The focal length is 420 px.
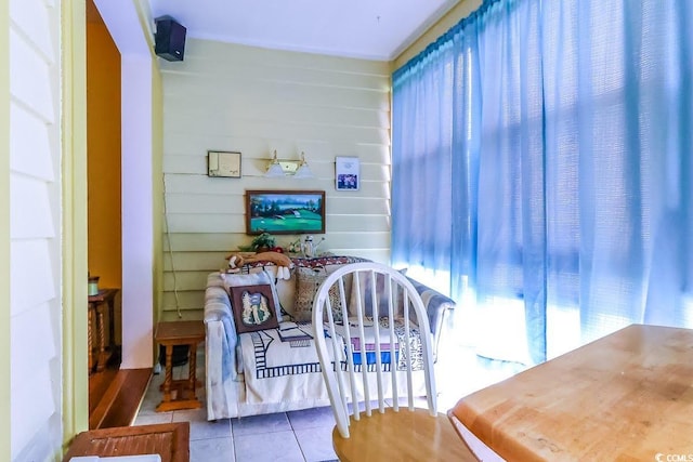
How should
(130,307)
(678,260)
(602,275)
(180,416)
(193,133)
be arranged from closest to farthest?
1. (678,260)
2. (602,275)
3. (180,416)
4. (130,307)
5. (193,133)

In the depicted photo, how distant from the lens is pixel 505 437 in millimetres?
640

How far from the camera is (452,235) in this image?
2951 millimetres

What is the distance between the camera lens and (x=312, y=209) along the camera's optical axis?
12.8 ft

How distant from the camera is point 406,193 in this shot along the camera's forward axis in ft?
12.4

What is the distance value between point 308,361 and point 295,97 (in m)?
2.45

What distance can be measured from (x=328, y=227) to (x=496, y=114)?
1.93m

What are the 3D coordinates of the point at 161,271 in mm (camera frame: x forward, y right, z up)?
(3477, -1537, -334)

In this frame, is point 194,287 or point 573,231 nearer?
point 573,231

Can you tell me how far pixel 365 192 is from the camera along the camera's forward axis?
411 centimetres

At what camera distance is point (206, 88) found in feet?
11.8

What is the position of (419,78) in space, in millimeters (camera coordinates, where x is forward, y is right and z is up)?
(3537, 619, 1293)

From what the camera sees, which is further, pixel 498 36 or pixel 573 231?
pixel 498 36

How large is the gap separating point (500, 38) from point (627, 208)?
4.40 feet

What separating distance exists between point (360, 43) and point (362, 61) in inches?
10.1

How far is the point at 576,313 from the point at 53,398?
2098mm

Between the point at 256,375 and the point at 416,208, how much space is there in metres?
1.94

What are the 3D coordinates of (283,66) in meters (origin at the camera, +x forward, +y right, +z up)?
(3.81, -0.58, 1.50)

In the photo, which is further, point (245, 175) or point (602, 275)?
point (245, 175)

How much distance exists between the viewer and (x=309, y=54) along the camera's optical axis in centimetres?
388

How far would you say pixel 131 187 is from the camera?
2.92 m

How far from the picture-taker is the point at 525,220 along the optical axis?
7.45 feet

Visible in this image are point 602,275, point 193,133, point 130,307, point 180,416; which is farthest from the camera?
point 193,133
